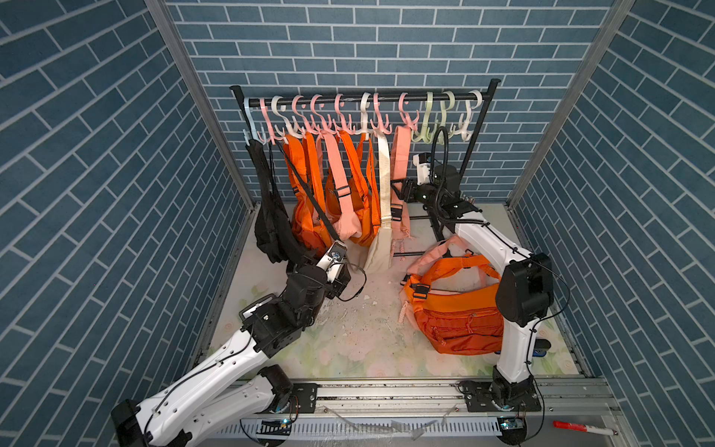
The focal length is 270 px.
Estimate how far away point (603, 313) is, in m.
0.788
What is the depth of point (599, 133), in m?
0.801
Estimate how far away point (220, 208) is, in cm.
103.8
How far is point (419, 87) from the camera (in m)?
0.883
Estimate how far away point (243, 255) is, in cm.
106.2
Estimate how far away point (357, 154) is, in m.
0.770
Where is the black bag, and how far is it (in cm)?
(275, 238), 83.8 cm
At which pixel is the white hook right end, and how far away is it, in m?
(463, 129), 0.769 m
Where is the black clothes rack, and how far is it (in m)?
(247, 101), 0.644 m
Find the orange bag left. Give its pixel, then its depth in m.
(310, 224), 0.882 m
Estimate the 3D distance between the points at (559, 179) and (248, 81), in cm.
110.2
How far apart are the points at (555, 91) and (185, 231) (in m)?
1.249
